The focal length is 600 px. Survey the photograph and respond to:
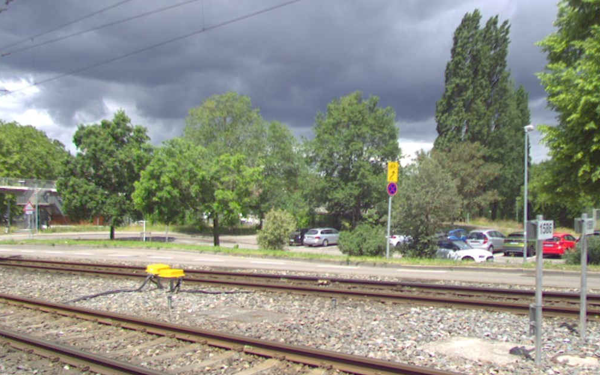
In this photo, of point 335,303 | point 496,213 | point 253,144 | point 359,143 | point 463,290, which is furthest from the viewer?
point 496,213

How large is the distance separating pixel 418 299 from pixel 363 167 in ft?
138

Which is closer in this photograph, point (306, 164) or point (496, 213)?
point (306, 164)

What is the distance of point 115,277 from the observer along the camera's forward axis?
14.8 meters

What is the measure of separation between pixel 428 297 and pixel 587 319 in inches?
158

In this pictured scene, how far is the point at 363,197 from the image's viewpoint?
51.6 m

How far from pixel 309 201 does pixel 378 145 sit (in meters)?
7.82

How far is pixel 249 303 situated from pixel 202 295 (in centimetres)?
118

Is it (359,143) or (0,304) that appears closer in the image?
(0,304)

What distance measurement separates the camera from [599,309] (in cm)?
881

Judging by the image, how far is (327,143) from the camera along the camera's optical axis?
53.6 meters

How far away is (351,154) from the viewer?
168ft

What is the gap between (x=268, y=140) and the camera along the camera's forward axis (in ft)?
220

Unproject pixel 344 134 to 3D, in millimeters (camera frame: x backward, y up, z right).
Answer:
(-53080, 4507, 4001)

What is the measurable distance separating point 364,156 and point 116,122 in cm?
2348

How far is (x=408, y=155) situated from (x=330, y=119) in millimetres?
7889

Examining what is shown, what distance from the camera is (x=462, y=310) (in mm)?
8778

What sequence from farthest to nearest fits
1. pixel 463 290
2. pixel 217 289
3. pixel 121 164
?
pixel 121 164
pixel 217 289
pixel 463 290

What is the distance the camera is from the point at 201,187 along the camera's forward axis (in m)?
38.3

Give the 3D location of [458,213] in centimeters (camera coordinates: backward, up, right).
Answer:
(-2761, -116, 735)

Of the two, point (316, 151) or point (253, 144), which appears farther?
point (253, 144)

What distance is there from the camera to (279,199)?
6456 cm

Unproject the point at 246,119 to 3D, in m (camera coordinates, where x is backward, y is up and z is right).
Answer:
(-66.72, 7.20, -5.81)
